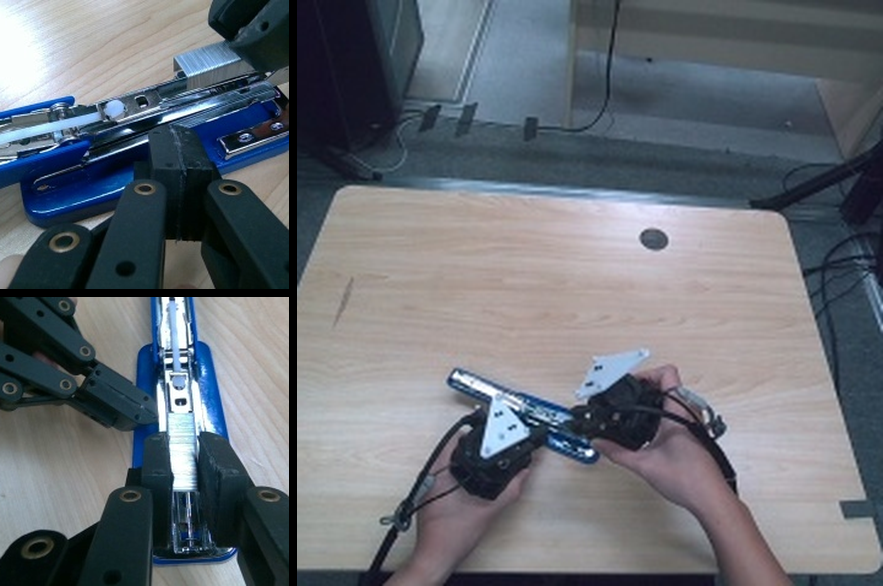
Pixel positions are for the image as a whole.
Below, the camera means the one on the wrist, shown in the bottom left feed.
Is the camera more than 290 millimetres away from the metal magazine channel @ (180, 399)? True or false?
false
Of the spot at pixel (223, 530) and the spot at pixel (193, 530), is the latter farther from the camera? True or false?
true
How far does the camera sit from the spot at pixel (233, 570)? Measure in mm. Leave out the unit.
136
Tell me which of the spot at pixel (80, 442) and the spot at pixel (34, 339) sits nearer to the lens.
spot at pixel (34, 339)
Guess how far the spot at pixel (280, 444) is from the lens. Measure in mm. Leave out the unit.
155
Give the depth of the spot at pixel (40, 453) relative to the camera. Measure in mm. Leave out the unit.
168
